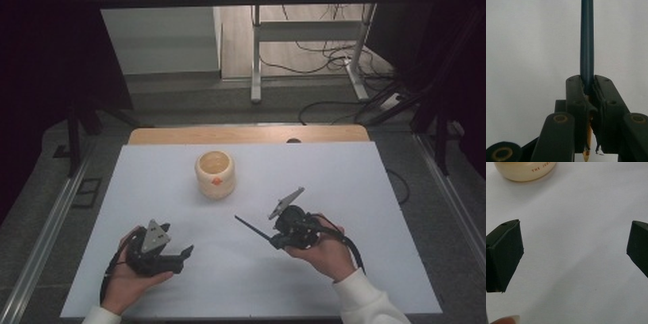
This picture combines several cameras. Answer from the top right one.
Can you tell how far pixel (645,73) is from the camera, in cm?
around 16.4 cm
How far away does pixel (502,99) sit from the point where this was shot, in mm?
around 176 mm
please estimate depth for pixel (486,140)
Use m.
around 0.171 m
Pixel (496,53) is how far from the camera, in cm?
around 18.5 cm
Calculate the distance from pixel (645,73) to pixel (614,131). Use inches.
around 4.1 in
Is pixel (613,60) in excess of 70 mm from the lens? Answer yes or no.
yes
